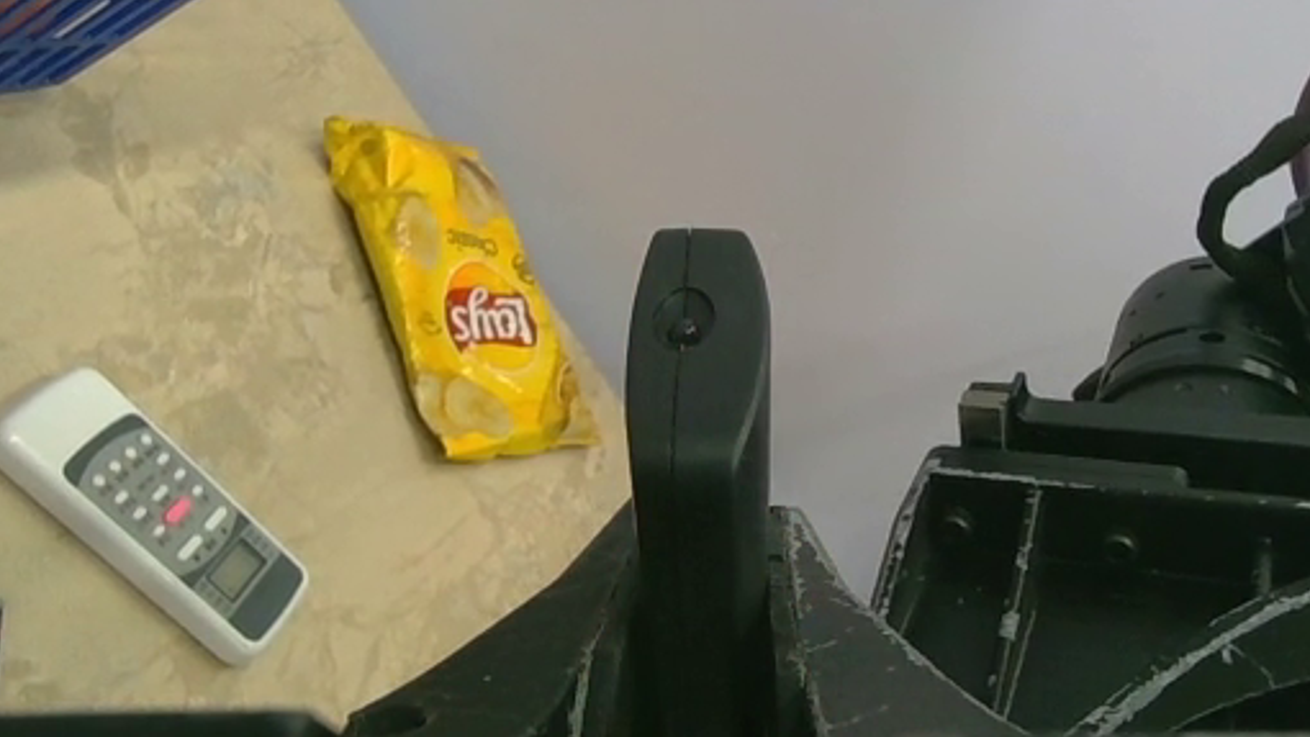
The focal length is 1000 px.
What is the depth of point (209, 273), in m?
0.50
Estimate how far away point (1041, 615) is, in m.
0.18
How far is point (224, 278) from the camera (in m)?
0.51
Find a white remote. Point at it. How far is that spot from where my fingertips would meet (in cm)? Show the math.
Where the fingertips would meet: at (715, 515), depth ~ 14.8 cm
White remote: at (78, 445), depth ~ 38.2 cm
Ahead = object depth - fingertip depth = 38.2 - 14.8 = 23.4 cm
Right of the fingertips ~ -25.9 cm
Down from the fingertips ~ 1.3 cm
Straight-line distance = sqrt(ahead**2 + right**2 + down**2) = sqrt(23.4**2 + (-25.9)**2 + 1.3**2) = 34.9 cm
